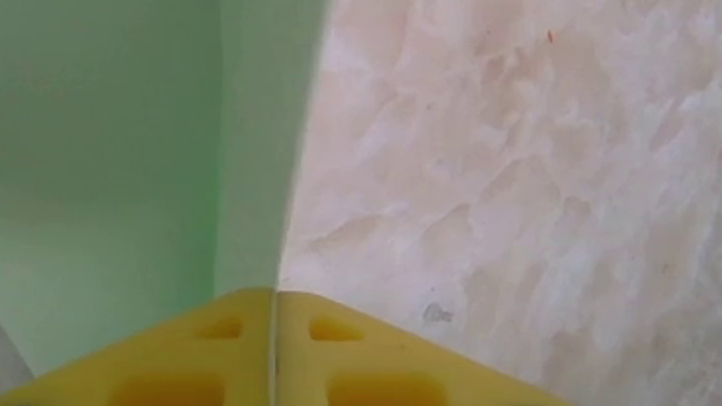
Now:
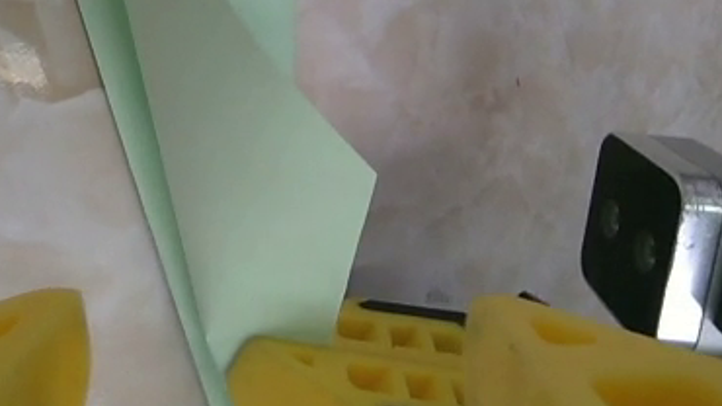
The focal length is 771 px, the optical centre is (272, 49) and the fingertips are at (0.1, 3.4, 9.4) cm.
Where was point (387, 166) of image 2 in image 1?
[365, 166]
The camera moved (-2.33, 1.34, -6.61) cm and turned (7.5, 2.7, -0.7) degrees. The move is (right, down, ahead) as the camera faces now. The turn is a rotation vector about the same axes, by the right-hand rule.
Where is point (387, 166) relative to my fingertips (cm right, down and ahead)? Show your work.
In image 1: (365, 166)
Lens distortion: small
Without the rotation = (365, 166) rotated by (-7.5, -2.7, 0.7) degrees = (328, 272)
Shift in y = 272 − 166 = 106 px
Pixels from centre = 272 − 49 = 223 px
Depth = (focal length × move down − pixels from centre × move ahead) / shift = (771 × 1.34 − 223 × (-6.61)) / 106 = (1033.14 − (-1474.03)) / 106 = 2507.17 / 106 = 23.7 cm
Right of the camera = (x − centre x) × depth / focal length = (387 − 272) × 23.7 / 771 = 3.5 cm
Down from the camera = (y − centre y) × depth / focal length = (166 − 49) × 23.7 / 771 = 3.6 cm
From the fingertips = (right, down, depth) − fingertips = (3.5, 3.6, 23.7) − (0.1, 3.4, 9.4) = (3.4, 0.2, 14.3) cm
Is that point where the fingertips would close? no
